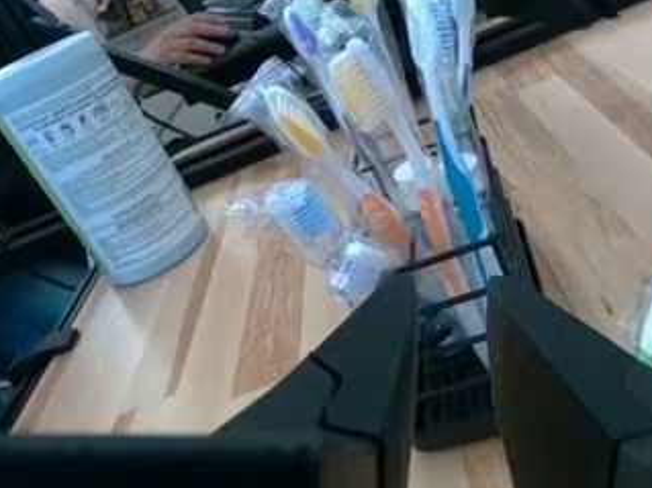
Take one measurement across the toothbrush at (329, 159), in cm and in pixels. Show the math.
True size ≈ 7.7 cm
Opposite edges: (267, 88), (410, 251)
Apparent size = √((410 - 267)² + (251 - 88)²) = 217 px
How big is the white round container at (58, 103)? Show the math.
True size ≈ 21.3 cm
Opposite edges: (29, 56), (166, 269)
Apparent size = √((166 - 29)² + (269 - 56)²) = 253 px
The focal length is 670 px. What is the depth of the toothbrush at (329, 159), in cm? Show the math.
Distance = focal length × true size / apparent size = 670 × 7.7 / 217 = 23.8 cm
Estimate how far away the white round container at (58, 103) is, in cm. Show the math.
Distance = focal length × true size / apparent size = 670 × 21.3 / 253 = 56.4 cm
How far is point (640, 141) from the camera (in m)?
0.482
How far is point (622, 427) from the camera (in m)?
0.060
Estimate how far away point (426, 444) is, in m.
0.311
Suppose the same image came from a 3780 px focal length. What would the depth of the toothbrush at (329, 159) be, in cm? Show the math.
Distance = focal length × true size / apparent size = 3780 × 7.7 / 217 = 134.1 cm
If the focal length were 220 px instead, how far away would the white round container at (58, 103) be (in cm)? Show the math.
Distance = focal length × true size / apparent size = 220 × 21.3 / 253 = 18.5 cm
